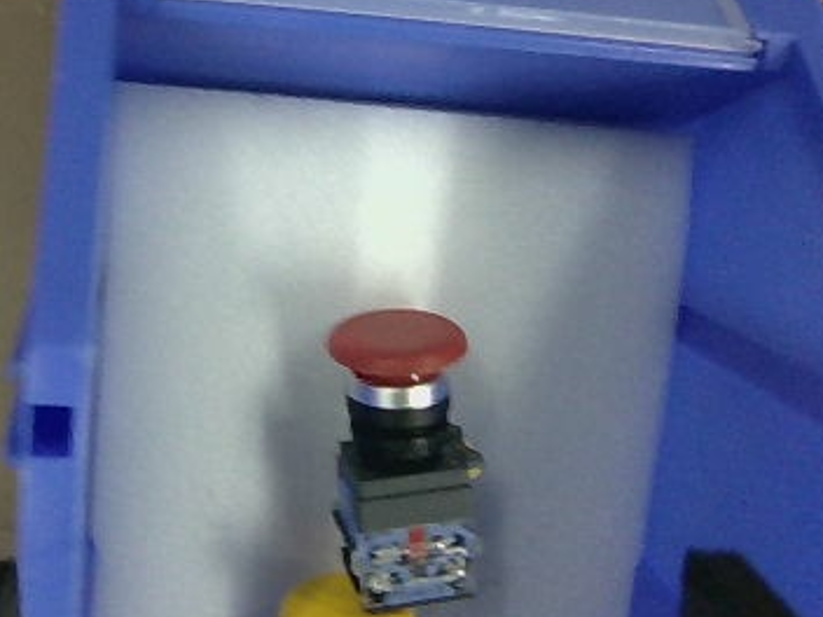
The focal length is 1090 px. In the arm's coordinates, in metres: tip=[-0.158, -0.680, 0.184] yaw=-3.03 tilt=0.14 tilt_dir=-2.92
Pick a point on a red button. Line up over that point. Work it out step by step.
Red button: pixel (391, 347)
Where the gripper would land: (234, 338)
Gap right in the picture ≈ 0.038 m
Gap up in the picture ≈ 0.004 m
Picture right, in the arm's axes = (cos(yaw), sin(yaw)) = (cos(-3.03), sin(-3.03)) = (-0.994, -0.111)
Picture up, in the arm's axes = (-sin(yaw), cos(yaw)) = (0.111, -0.994)
Move = gap right · picture right + gap up · picture up = 0.038 · (-0.994, -0.111) + 0.004 · (0.111, -0.994) = (-0.037, -0.008) m
New position = tip + move = (-0.158, -0.680) + (-0.037, -0.008) = (-0.195, -0.688) m
Distance to move = √((-0.037)² + (-0.008)²) = 0.038 m
Already lined up (within 0.02 m)? 0.038 ≥ 0.02, so no
